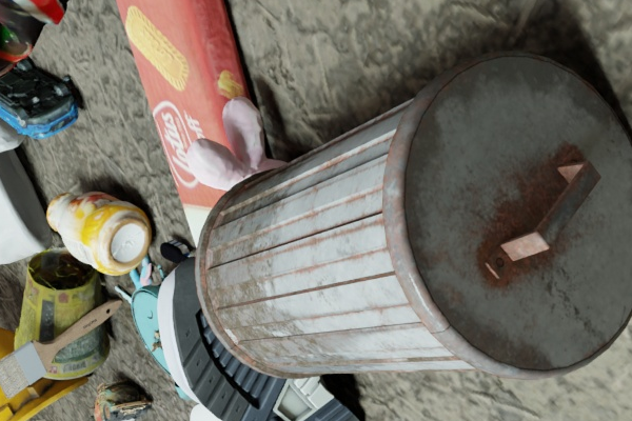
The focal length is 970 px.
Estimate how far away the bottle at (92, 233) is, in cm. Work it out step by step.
Edge pixels: (48, 223), (150, 223)
Physical span: about 8.7 cm
Apparent span = 150 - 48 = 102 px
Depth = focal length * physical span / apparent span = 970 * 8.7 / 102 = 82.7 cm
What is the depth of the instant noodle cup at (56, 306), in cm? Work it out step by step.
Edge pixels: (61, 248), (61, 379)
Physical span: about 13.2 cm
Apparent span = 379 - 248 = 131 px
Depth = focal length * physical span / apparent span = 970 * 13.2 / 131 = 97.7 cm
